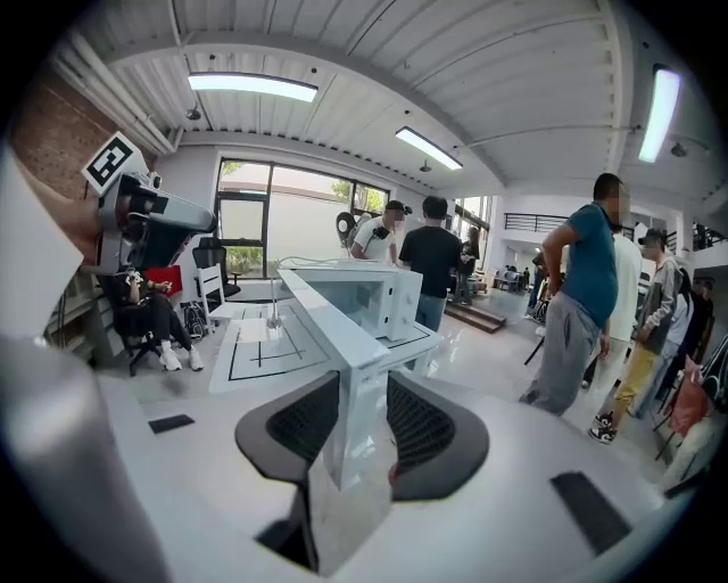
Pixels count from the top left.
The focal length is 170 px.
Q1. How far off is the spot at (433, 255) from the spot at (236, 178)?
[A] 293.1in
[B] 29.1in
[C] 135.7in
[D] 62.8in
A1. [C] 135.7in

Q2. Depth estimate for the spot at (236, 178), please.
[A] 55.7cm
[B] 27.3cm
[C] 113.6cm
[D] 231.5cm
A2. [D] 231.5cm

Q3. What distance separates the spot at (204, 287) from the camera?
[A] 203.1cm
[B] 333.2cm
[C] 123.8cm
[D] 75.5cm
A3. [C] 123.8cm

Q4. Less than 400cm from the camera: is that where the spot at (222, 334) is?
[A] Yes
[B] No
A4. [A] Yes

